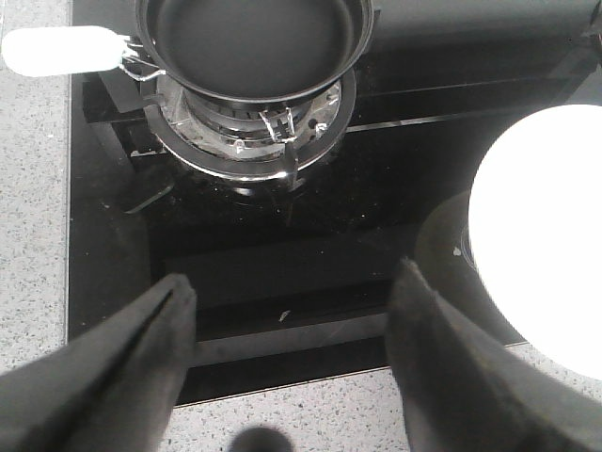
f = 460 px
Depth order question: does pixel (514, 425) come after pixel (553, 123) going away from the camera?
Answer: No.
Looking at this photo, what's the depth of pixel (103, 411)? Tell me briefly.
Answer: Maybe 7.3cm.
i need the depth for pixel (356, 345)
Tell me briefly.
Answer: I'd estimate 32.6cm.
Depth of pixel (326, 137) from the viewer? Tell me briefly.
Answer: The camera is 38.2cm from pixel (326, 137).
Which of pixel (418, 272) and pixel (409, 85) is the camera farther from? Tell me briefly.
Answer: pixel (409, 85)
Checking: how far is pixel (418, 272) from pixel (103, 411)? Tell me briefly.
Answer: Roughly 6.9cm.
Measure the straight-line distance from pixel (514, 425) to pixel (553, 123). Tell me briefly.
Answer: My estimate is 31.5cm.
